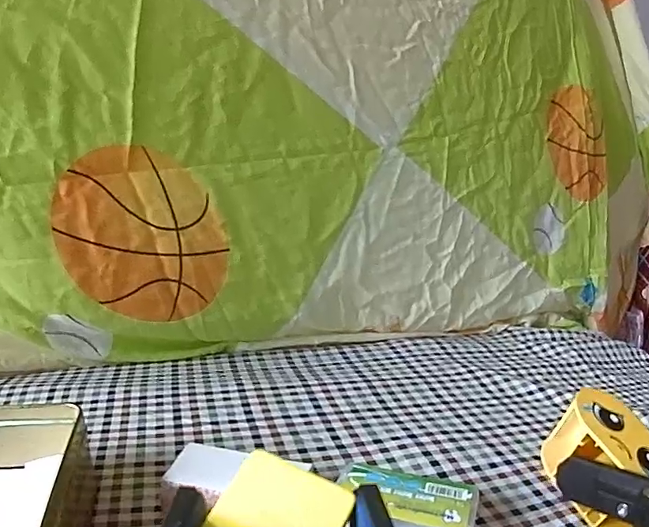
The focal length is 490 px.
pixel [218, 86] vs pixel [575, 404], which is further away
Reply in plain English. Farther: pixel [218, 86]
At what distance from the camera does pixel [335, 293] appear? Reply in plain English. Approximately 47.6 centimetres.
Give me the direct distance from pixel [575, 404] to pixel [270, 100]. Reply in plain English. It comes to 34.9 centimetres.
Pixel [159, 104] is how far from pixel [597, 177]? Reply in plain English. Straight line: 55.4 centimetres.
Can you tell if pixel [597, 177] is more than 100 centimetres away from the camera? No
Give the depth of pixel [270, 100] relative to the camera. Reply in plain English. Roughly 41.6 centimetres from the viewpoint.
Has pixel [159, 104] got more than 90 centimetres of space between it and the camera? No
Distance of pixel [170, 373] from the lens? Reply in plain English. Approximately 42.0 centimetres.
